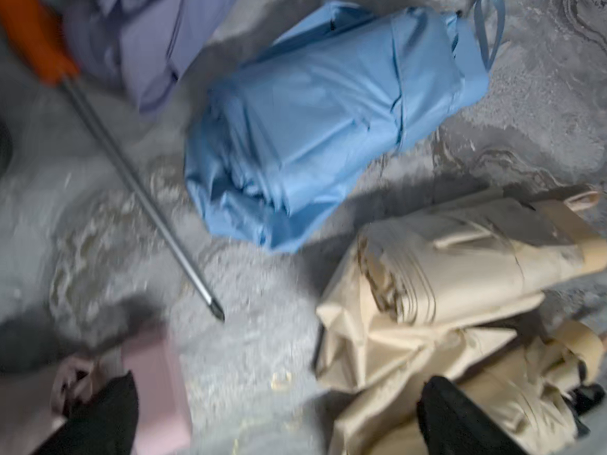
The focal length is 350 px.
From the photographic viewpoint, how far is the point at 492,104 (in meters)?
0.258

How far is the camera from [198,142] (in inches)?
7.23

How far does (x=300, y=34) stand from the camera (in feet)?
0.609

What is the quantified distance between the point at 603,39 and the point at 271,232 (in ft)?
1.014

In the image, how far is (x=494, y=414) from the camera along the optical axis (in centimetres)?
23.5

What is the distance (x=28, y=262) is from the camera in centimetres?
17.5

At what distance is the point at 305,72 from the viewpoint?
17.0 cm

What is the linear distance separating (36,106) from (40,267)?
0.256 ft

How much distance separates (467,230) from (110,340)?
0.699ft

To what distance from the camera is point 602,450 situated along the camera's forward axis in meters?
0.337

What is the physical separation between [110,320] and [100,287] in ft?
0.061

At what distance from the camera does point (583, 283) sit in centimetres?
30.7

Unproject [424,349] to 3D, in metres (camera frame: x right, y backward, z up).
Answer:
(0.082, -0.253, -0.078)

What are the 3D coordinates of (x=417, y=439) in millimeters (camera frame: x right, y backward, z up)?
(69, -231, -122)

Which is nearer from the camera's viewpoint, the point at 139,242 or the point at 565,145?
the point at 139,242

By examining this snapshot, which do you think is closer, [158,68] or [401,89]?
[158,68]

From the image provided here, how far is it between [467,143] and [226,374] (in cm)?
22.0

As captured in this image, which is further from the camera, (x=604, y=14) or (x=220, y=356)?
(x=604, y=14)

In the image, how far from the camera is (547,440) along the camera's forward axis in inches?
9.45

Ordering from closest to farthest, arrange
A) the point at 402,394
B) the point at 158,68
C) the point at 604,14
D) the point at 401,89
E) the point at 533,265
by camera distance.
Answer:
1. the point at 158,68
2. the point at 401,89
3. the point at 533,265
4. the point at 402,394
5. the point at 604,14

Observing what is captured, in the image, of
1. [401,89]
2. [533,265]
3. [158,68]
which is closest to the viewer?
[158,68]

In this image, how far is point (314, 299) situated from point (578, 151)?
0.790ft

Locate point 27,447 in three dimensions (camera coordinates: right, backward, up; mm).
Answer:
(-110, -138, -82)
